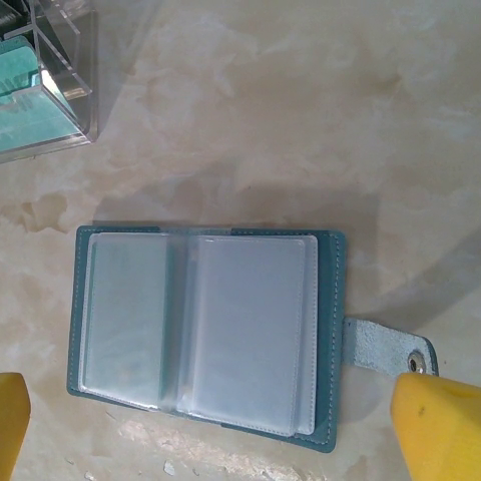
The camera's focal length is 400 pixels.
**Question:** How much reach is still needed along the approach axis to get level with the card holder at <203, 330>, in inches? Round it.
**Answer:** 4 in

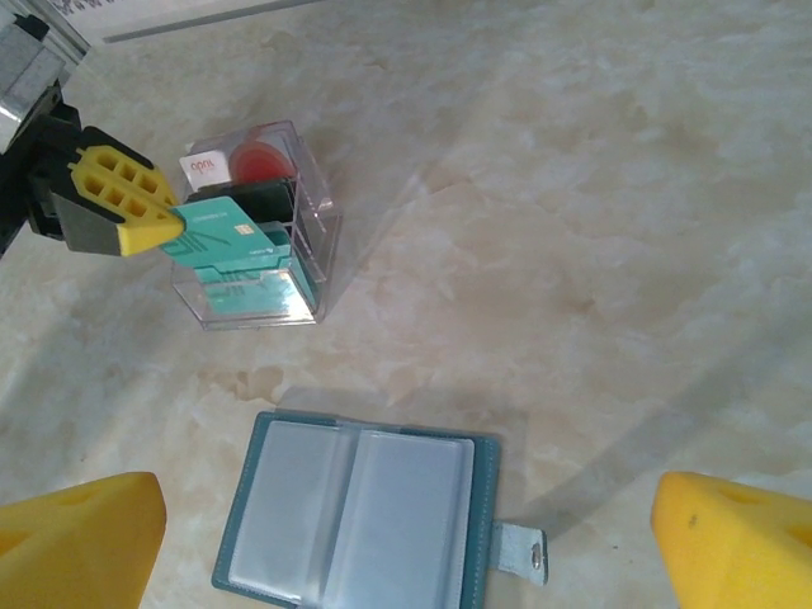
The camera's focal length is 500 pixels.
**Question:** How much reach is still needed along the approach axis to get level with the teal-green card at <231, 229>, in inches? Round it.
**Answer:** 9 in

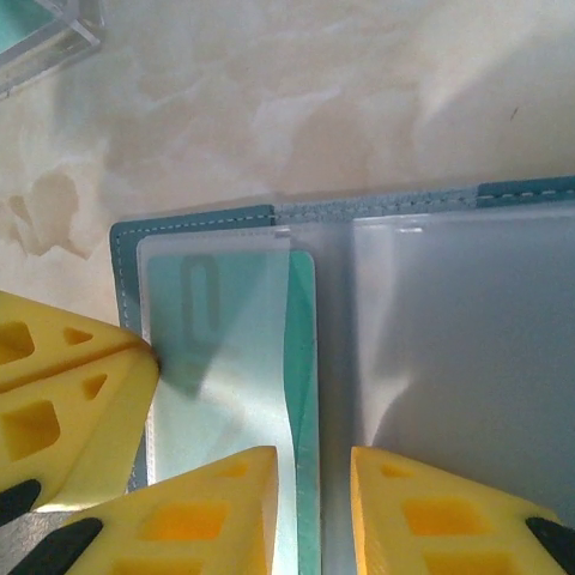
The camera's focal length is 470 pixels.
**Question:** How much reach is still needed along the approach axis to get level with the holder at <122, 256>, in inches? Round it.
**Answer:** 2 in

